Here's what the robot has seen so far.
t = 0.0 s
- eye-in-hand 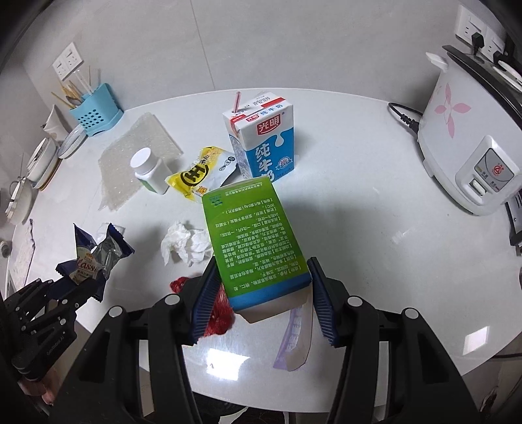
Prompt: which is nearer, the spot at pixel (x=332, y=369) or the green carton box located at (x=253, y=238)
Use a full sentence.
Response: When the spot at pixel (x=332, y=369) and the green carton box located at (x=253, y=238) are compared by distance to the camera, the closer is the green carton box located at (x=253, y=238).

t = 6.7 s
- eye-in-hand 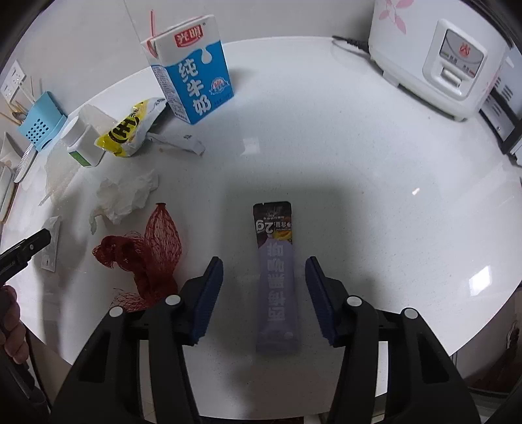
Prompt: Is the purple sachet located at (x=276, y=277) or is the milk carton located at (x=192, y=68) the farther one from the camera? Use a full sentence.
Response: As for the purple sachet located at (x=276, y=277) and the milk carton located at (x=192, y=68), the farther away is the milk carton.

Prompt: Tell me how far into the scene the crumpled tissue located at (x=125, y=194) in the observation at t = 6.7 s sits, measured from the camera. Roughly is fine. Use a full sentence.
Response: Seen from the camera, the crumpled tissue located at (x=125, y=194) in the observation at t = 6.7 s lies at a depth of 6 inches.

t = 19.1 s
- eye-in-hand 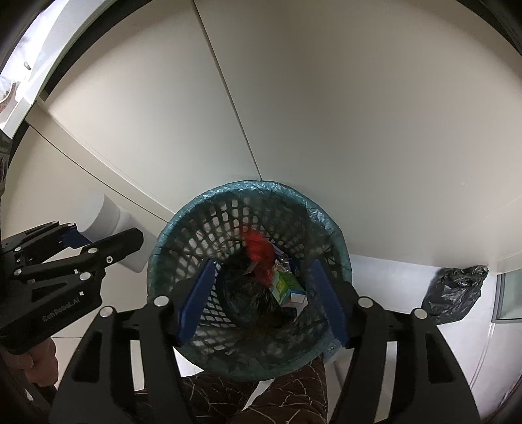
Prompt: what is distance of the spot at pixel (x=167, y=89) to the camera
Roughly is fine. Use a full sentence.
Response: Measured from the camera, the spot at pixel (x=167, y=89) is 6 inches away.

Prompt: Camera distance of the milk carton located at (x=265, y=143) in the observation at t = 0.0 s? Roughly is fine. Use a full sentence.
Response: The milk carton located at (x=265, y=143) in the observation at t = 0.0 s sits 8 inches from the camera.

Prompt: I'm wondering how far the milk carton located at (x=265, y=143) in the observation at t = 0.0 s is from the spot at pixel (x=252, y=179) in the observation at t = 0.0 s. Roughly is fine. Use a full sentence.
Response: The distance of the spot at pixel (x=252, y=179) in the observation at t = 0.0 s from the milk carton located at (x=265, y=143) in the observation at t = 0.0 s is about 4 inches.

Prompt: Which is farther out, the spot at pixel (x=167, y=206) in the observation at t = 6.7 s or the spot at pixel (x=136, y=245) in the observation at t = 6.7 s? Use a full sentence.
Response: Of the pair the spot at pixel (x=167, y=206) in the observation at t = 6.7 s and the spot at pixel (x=136, y=245) in the observation at t = 6.7 s, the one farther out is the spot at pixel (x=167, y=206) in the observation at t = 6.7 s.

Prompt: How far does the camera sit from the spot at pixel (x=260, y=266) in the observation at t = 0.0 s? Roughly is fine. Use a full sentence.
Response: The camera is separated from the spot at pixel (x=260, y=266) in the observation at t = 0.0 s by 4 inches.

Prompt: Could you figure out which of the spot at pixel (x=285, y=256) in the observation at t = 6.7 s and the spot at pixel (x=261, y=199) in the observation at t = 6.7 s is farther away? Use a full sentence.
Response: Measured from the camera, the farther of the spot at pixel (x=285, y=256) in the observation at t = 6.7 s and the spot at pixel (x=261, y=199) in the observation at t = 6.7 s is the spot at pixel (x=261, y=199) in the observation at t = 6.7 s.

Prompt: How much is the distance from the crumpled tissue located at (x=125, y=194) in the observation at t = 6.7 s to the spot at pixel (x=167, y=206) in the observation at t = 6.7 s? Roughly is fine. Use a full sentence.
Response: The 3D distance between the crumpled tissue located at (x=125, y=194) in the observation at t = 6.7 s and the spot at pixel (x=167, y=206) in the observation at t = 6.7 s comes to 2 inches.

